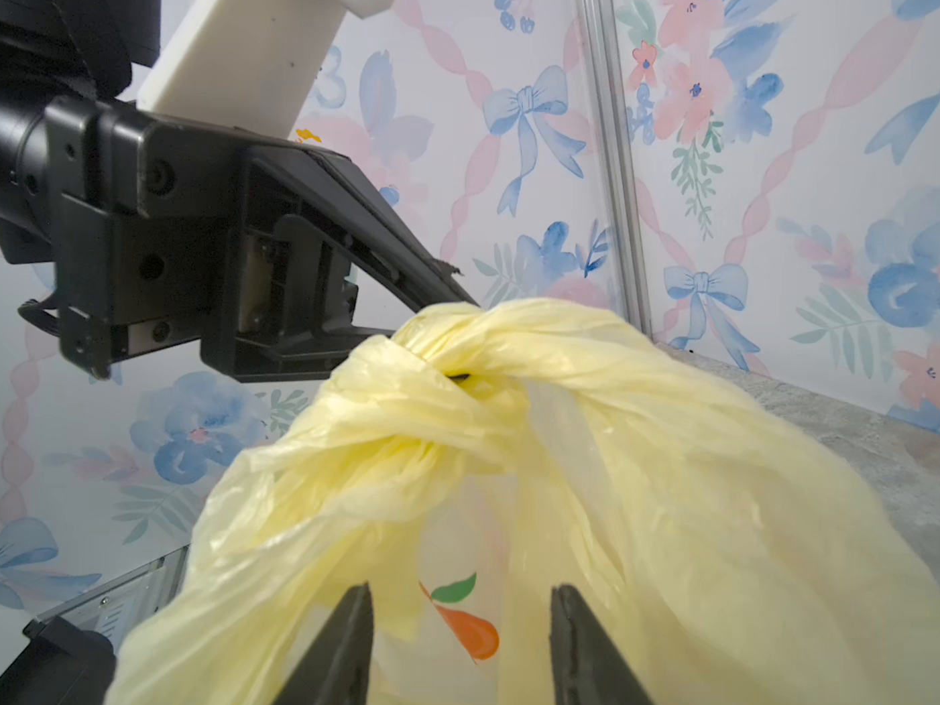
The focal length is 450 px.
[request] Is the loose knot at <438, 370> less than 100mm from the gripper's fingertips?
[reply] yes
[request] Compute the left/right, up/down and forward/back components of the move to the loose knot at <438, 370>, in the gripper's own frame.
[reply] left by 9mm; up by 33mm; forward by 39mm
